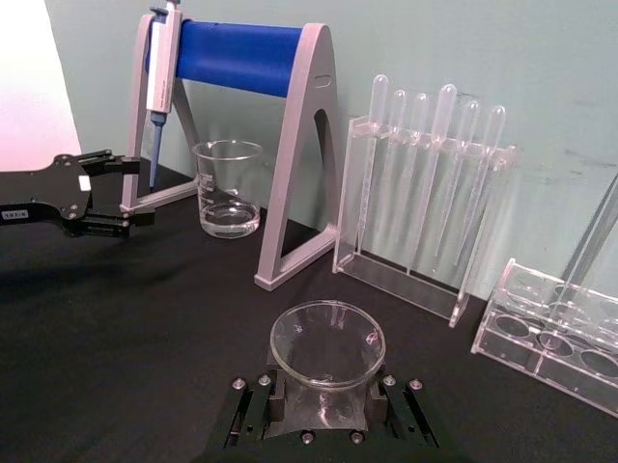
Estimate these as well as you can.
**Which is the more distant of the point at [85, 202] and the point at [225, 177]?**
The point at [225, 177].

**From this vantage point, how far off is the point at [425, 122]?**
Roughly 36 cm.

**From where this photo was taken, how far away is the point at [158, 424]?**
It's 28 cm away.

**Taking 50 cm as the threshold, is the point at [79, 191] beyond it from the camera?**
No

